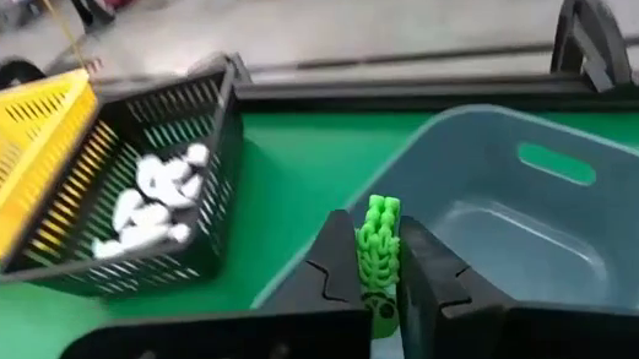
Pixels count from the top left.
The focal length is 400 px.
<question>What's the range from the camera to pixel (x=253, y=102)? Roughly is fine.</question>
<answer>32 cm</answer>
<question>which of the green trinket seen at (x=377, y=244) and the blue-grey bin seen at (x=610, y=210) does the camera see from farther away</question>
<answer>the blue-grey bin</answer>
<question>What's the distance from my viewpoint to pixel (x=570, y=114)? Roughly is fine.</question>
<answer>23 cm</answer>
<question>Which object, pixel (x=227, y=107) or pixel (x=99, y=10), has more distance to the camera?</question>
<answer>pixel (x=99, y=10)</answer>
